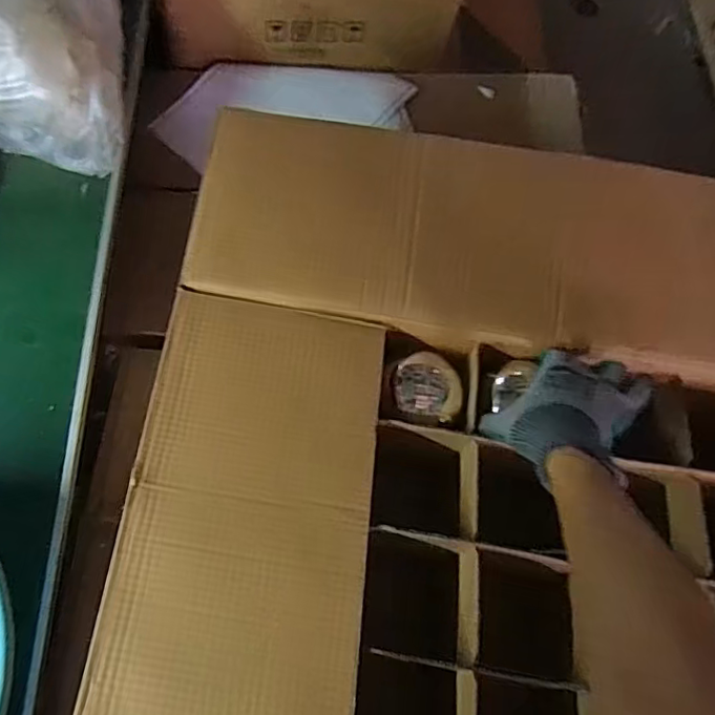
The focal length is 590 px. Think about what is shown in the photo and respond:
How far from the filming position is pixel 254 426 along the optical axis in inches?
22.64

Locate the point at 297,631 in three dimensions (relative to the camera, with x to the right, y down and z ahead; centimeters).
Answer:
(-5.3, 23.4, 49.1)

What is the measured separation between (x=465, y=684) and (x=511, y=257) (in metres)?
0.426

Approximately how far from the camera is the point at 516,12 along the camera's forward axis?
3.761 feet

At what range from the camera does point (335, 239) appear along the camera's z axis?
0.674 metres

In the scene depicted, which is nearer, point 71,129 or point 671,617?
point 671,617

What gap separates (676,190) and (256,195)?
0.452m

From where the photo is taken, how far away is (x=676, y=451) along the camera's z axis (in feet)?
2.259

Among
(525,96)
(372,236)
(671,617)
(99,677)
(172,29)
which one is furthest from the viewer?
(525,96)

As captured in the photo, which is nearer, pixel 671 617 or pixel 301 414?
pixel 671 617

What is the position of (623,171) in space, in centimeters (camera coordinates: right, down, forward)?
(27.5, -19.7, 73.2)

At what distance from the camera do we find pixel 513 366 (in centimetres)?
70.7

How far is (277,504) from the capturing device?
0.544m

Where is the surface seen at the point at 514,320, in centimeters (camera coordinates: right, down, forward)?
(15.6, -3.6, 67.6)

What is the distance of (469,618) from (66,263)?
0.590 m

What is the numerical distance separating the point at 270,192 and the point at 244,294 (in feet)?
0.425

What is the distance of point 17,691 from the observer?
50.2 centimetres

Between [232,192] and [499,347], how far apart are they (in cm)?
33.5

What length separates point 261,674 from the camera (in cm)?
47.0

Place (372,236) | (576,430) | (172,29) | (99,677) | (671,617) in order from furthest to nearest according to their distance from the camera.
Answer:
(172,29)
(372,236)
(576,430)
(99,677)
(671,617)

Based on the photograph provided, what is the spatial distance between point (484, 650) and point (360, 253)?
1.328ft

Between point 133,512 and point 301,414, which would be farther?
point 301,414

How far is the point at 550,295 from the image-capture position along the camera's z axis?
0.685 meters
